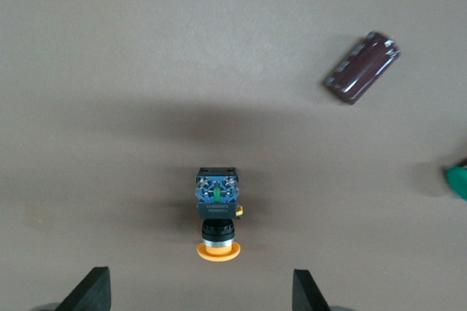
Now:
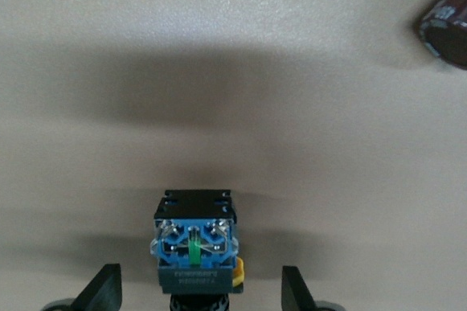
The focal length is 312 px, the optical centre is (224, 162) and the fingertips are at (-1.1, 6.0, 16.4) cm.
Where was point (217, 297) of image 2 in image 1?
[228, 223]
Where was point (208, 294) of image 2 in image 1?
[223, 219]
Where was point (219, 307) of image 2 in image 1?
[229, 228]
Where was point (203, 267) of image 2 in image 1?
[221, 202]
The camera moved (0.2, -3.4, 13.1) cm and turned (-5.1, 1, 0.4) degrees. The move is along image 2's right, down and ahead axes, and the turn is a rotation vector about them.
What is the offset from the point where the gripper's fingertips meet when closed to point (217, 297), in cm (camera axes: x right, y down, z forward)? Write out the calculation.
Same point in image 1: (228, 223)
Lens distortion: small
Without the rotation = (228, 223) rotated by (5.1, -1, -0.4) degrees = (223, 195)
Parallax in y = 195 - 297 = -102 px
Pixels from centre = 195 - 162 = 33 px
Depth = (focal length * move down - pixels from centre * move ahead) / parallax = (312 * (-3.4) - 33 * 13.1) / (-102) = (-1060.8 - 432.3) / (-102) = -1493.1 / (-102) = 14.6 cm
Right of the camera = (x - centre x) * depth / focal length = (217 - 224) * 14.6 / 312 = -0.3 cm
Down from the camera = (y - centre y) * depth / focal length = (297 - 162) * 14.6 / 312 = 6.3 cm
Offset = (right, down, depth) - fingertips = (-0.3, 6.3, 14.6) - (-1.1, 6.0, 16.4) = (0.8, 0.3, -1.8) cm
If I closed now, would that point be between the fingertips? yes
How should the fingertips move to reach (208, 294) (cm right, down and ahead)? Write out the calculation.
Same point in image 1: (223, 219)
Lens distortion: small
Without the rotation = (223, 219) rotated by (5.1, -1, -0.4) degrees = (218, 191)
Parallax in y = 191 - 294 = -103 px
Pixels from centre = 191 - 162 = 29 px
Depth = (focal length * move down - pixels from centre * move ahead) / parallax = (312 * (-3.4) - 29 * 13.1) / (-103) = (-1060.8 - 379.9) / (-103) = -1440.7 / (-103) = 14.0 cm
Right of the camera = (x - centre x) * depth / focal length = (208 - 224) * 14.0 / 312 = -0.7 cm
Down from the camera = (y - centre y) * depth / focal length = (294 - 162) * 14.0 / 312 = 5.9 cm
Offset = (right, down, depth) - fingertips = (-0.7, 5.9, 14.0) - (-1.1, 6.0, 16.4) = (0.4, -0.1, -2.4) cm
If I closed now, would that point be between the fingertips? yes
